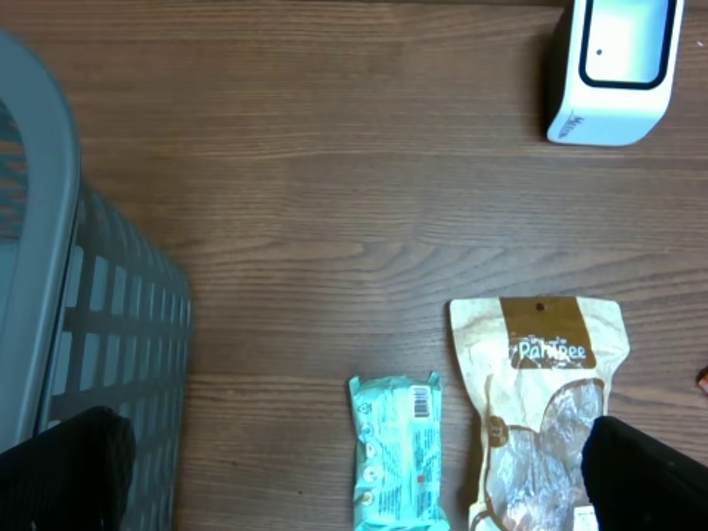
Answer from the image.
1. What depth would a depth sensor at the camera report for the grey basket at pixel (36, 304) (centimetres)? A rough figure will do. Digits only.
13
2. Could you tell me how far to the left or right the tan pouch is from the fingers (centimetres)? A rough figure will do. Digits only. Use signs: + is left.
-15
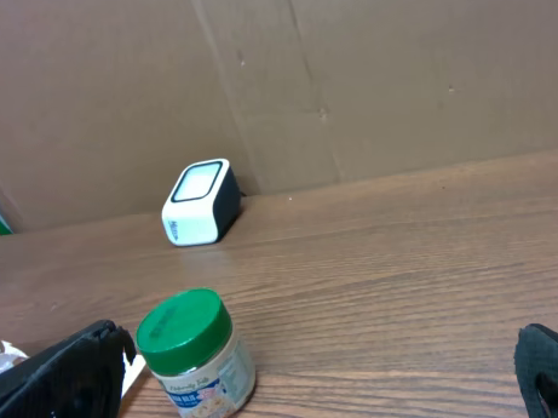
3. What depth would a depth sensor at the camera report for the green-lidded jar (centimetres)? A rough figure will do. Digits only.
27
4. Could you tell me how far to the left or right the green-lidded jar is from the fingers (centimetres)? A rough figure will do. Digits only. Positive means left.
+9
